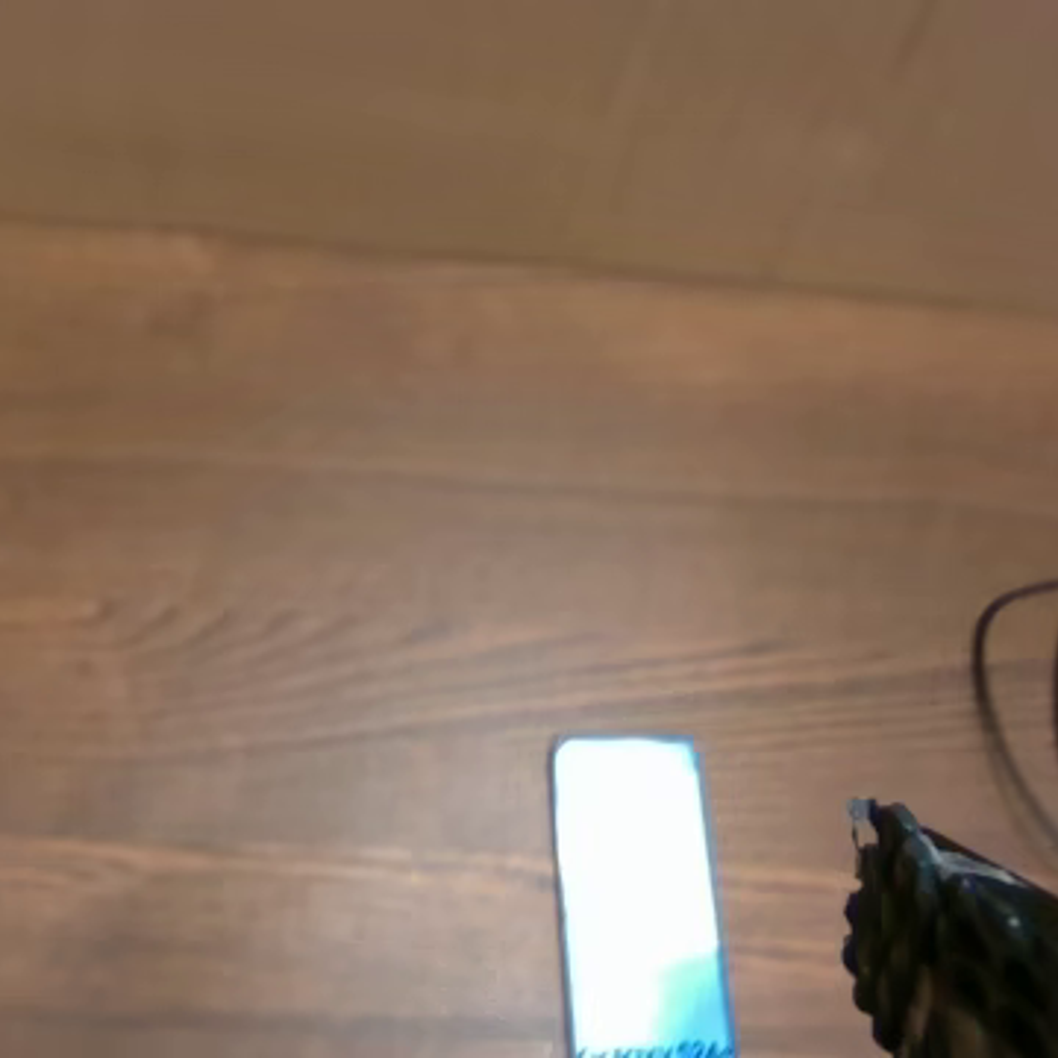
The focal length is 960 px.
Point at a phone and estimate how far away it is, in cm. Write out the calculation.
Location: (642, 936)
Edges: (562, 903), (715, 892)
Size in the image = √((715 − 562)² + (903 − 892)²) = 153 px
True size ≈ 7.7 cm
Distance = focal length × true size / size in the image = 960 × 7.7 / 153 = 48.3 cm
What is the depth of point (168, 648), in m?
0.499
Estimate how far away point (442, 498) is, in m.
0.553
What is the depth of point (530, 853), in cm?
47.3
